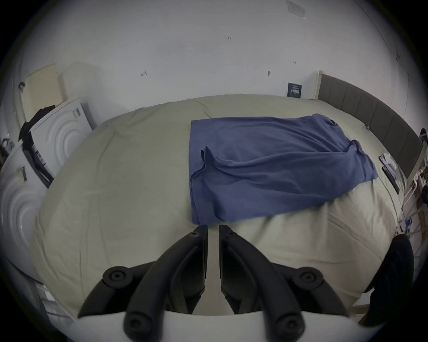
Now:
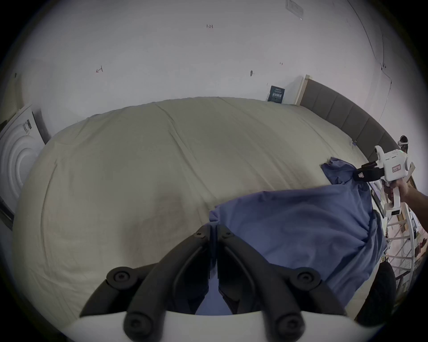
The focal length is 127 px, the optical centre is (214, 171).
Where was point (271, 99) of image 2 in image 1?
[290, 95]
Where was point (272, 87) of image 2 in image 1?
[289, 84]
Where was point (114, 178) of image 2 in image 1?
[169, 131]
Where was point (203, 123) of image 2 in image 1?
[228, 108]
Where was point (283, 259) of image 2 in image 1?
[275, 164]
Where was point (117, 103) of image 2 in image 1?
[159, 100]
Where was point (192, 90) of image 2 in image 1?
[220, 89]
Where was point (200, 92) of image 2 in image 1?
[227, 91]
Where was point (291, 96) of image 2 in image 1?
[309, 91]
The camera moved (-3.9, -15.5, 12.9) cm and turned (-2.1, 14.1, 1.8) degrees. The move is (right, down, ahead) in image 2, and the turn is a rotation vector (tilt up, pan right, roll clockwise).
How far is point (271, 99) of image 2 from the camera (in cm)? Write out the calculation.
Same point in image 1: (290, 95)
Lens distortion: too large to triangulate
Depth by eye ≈ 90.2 cm
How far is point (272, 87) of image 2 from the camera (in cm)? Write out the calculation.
Same point in image 1: (289, 84)
Lens distortion: too large to triangulate
Depth by eye ≈ 81.8 cm
